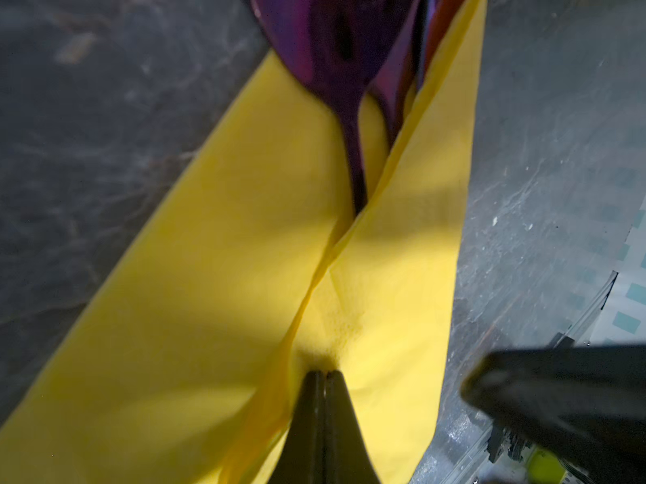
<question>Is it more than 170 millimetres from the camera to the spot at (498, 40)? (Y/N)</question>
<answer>N</answer>
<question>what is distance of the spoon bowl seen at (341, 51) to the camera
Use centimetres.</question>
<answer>6 centimetres, roughly.</answer>
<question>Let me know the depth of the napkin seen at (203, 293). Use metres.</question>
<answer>Estimated at 0.06 metres.</answer>
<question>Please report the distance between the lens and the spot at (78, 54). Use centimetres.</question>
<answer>That's 4 centimetres.</answer>
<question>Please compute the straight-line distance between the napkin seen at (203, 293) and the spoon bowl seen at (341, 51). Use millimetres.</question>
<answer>Best guess: 61 millimetres.</answer>
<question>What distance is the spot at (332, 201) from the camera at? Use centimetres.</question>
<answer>I'd estimate 7 centimetres.</answer>
